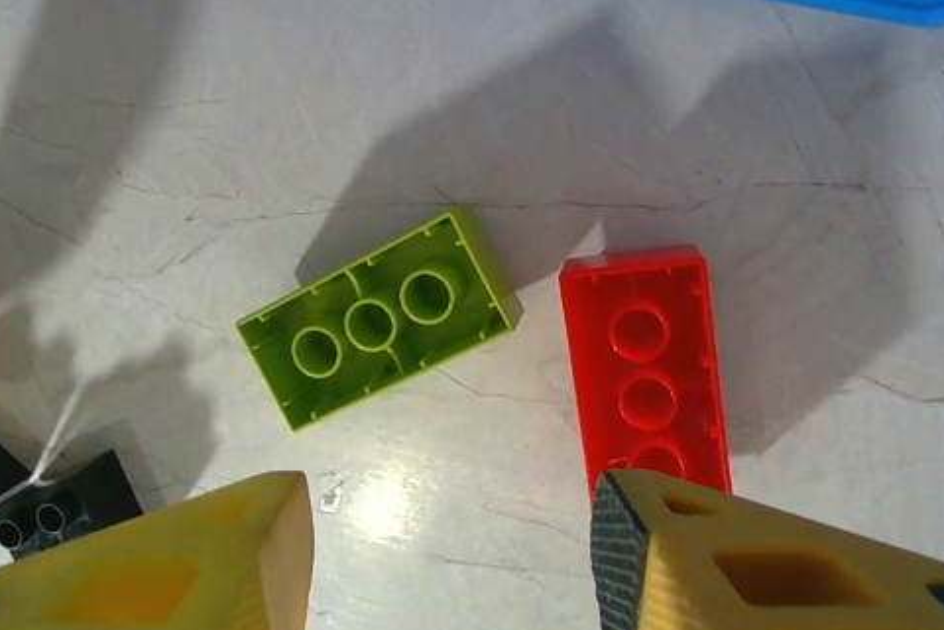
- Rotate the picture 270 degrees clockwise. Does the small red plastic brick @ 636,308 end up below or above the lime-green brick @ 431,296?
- Above.
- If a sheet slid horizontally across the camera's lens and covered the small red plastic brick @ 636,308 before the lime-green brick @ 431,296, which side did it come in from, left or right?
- Right.
